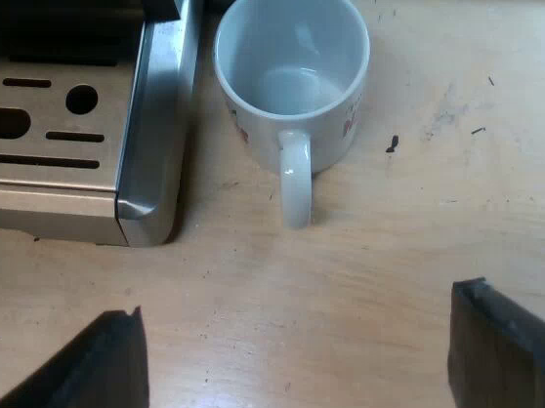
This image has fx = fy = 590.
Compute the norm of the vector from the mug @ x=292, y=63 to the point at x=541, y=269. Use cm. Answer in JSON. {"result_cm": 20.1}
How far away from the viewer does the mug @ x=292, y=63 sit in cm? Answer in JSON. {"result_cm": 38.9}
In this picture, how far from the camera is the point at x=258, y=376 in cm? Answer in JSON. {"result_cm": 35.7}
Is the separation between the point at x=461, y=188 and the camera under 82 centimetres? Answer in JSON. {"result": true}
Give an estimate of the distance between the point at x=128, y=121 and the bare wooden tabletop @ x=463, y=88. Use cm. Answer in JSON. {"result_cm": 21.9}
